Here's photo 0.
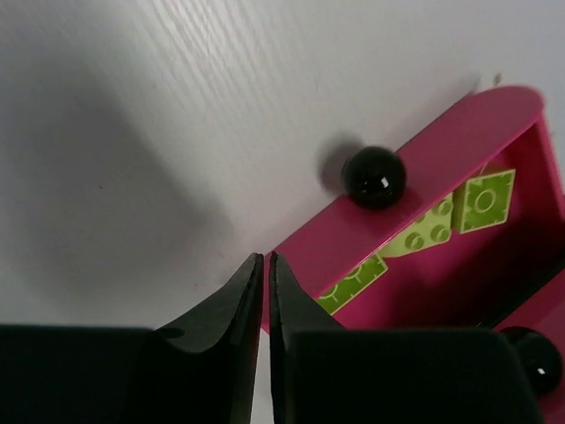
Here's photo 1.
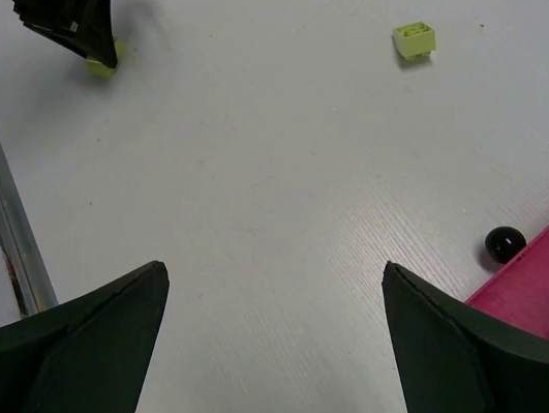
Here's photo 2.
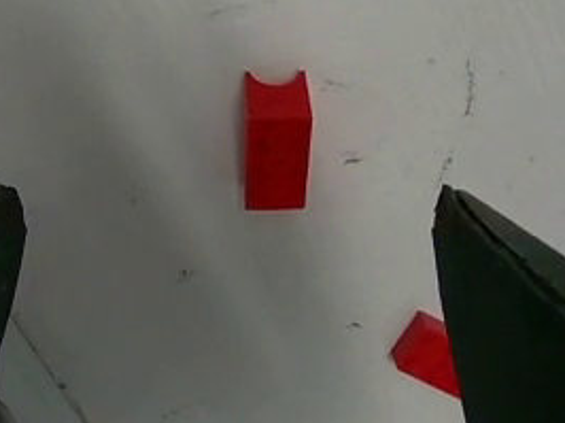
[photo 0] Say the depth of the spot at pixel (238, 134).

17.5 centimetres.

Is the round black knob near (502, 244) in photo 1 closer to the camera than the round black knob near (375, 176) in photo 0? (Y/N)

N.

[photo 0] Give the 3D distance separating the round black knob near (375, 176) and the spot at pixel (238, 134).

6.4 centimetres.

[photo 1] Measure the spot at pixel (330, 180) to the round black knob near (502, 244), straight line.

16.4 centimetres.

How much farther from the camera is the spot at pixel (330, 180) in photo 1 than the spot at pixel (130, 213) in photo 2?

17.1 centimetres.

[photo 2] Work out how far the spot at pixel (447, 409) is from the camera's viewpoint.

26.3 centimetres.

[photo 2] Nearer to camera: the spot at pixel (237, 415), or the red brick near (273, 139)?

The red brick near (273, 139).

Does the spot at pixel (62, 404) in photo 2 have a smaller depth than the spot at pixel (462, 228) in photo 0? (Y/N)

N.

